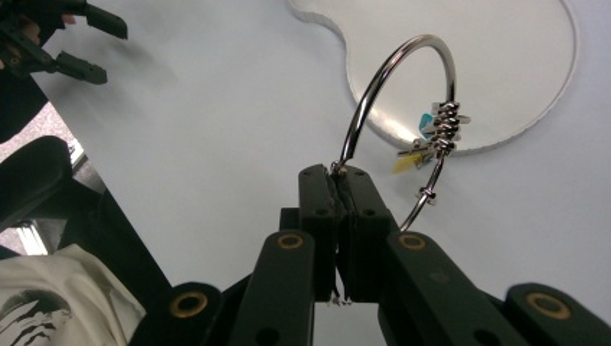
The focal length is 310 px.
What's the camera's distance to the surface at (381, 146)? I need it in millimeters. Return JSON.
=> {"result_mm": 268}
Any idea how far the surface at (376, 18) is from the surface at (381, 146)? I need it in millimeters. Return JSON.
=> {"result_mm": 116}
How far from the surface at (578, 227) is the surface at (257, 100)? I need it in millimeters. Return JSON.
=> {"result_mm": 281}
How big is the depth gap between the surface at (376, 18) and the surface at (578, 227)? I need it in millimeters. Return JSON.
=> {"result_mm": 64}
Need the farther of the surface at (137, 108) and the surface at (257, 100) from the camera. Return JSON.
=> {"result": "surface at (137, 108)"}
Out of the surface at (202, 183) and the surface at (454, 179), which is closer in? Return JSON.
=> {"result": "surface at (454, 179)"}
